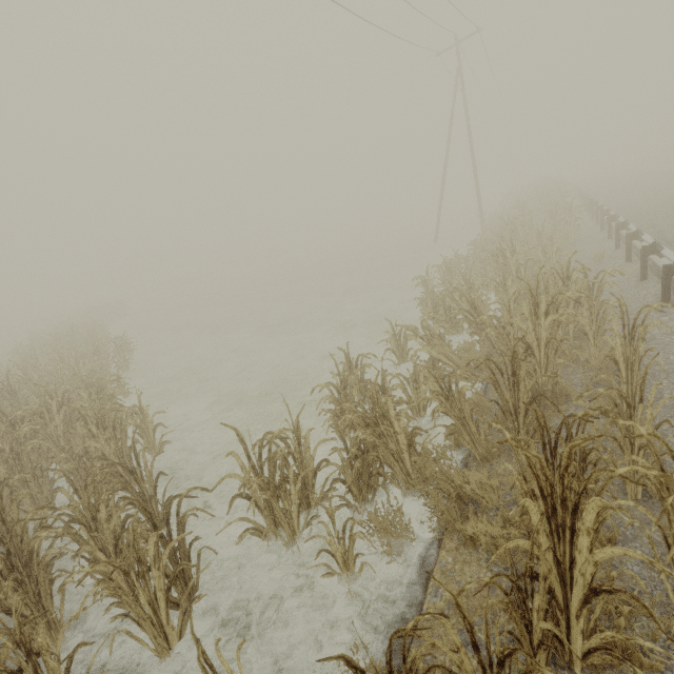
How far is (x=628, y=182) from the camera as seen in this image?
2748 centimetres

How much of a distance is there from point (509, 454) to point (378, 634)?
8.43 feet

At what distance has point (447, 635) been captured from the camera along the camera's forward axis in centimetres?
284

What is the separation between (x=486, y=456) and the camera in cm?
445

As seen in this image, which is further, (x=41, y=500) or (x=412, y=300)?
(x=412, y=300)

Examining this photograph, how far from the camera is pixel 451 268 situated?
40.3ft

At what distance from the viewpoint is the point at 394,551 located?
3.98 metres

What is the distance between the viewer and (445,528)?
3.91 meters

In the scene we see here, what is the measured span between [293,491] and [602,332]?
537 cm

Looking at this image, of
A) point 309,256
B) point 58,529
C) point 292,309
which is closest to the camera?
point 58,529

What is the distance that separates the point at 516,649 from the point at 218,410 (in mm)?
9052

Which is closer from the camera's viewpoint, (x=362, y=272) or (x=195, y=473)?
(x=195, y=473)

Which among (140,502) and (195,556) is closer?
(140,502)

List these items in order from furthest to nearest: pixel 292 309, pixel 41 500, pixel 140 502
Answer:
pixel 292 309
pixel 41 500
pixel 140 502

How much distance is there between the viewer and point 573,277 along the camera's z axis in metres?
6.17

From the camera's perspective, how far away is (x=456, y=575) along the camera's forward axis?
10.8 ft

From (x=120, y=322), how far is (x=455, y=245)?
32.4 meters

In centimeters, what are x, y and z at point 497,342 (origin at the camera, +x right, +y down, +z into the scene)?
(324, 12, 679)

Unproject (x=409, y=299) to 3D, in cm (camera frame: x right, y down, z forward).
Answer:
(337, -175, 1573)

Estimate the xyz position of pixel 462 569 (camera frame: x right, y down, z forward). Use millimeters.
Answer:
(1233, 2276, 3303)

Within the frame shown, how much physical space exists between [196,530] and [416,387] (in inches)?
167
